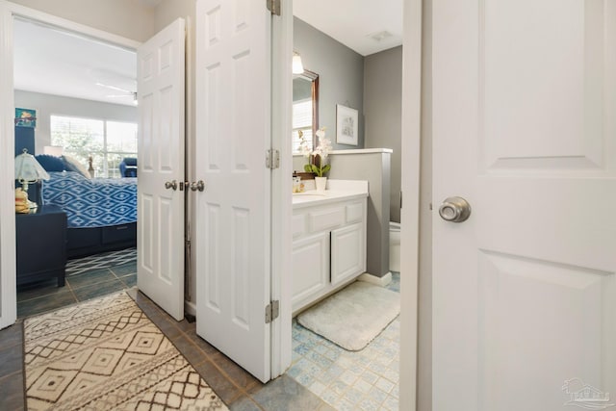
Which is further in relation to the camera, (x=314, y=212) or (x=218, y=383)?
(x=314, y=212)

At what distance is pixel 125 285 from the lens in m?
2.67

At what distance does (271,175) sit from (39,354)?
66.2 inches

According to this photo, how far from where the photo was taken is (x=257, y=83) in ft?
4.48

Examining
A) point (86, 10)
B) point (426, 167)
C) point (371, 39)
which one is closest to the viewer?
point (426, 167)

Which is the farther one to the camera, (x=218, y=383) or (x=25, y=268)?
(x=25, y=268)

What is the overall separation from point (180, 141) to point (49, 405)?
151 centimetres

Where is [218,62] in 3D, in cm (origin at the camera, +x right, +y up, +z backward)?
(-49, 78, -158)

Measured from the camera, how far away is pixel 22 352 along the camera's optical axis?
5.43 ft

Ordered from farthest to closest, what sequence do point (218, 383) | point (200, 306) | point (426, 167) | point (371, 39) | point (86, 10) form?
point (371, 39), point (86, 10), point (200, 306), point (218, 383), point (426, 167)

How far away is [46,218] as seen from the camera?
247cm

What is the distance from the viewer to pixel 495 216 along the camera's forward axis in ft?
2.32

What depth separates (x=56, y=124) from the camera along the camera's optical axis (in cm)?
640

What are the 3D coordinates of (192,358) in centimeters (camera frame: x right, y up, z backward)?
(-64, -85, -161)

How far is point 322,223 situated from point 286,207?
2.37ft

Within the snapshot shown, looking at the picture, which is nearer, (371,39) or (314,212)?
(314,212)

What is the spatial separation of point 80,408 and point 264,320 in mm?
865

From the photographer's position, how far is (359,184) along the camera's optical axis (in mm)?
2734

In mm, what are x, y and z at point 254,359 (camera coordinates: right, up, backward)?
(-266, -767, -1442)

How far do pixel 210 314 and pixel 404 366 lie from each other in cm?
119

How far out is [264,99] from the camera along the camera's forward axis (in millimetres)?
1345

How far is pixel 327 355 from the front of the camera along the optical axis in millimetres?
1641

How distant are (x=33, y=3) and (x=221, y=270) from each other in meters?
2.19
